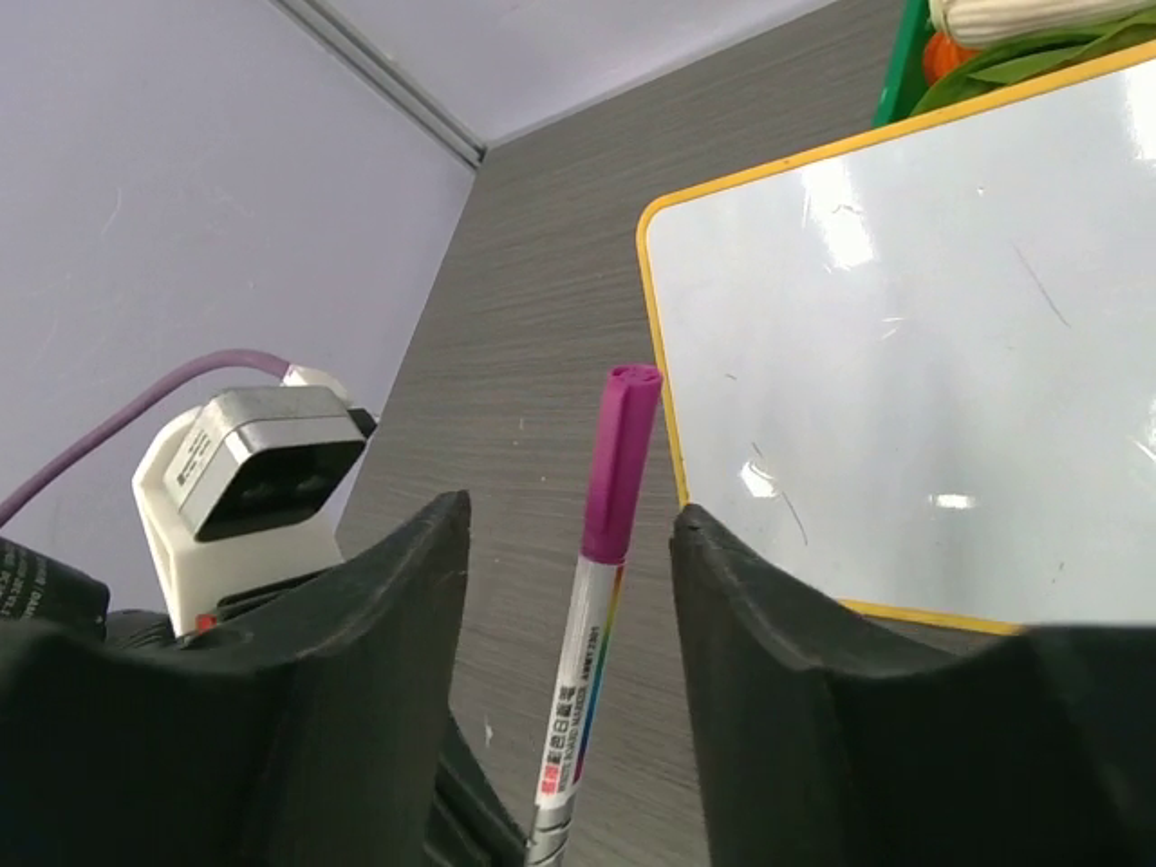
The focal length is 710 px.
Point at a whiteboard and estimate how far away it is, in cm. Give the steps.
Position in the image: (905, 326)
Edges: (897, 138), (897, 615)
Span in the image = 615 − 138 = 477 px
Physical span ≈ 20.2 cm
Depth = focal length × physical span ÷ span in the image = 710 × 20.2 ÷ 477 = 30.1 cm
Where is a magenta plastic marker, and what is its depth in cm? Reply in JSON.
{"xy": [633, 392], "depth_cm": 14.7}
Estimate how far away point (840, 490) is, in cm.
32.3
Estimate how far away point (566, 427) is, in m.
0.56
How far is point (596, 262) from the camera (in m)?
0.62
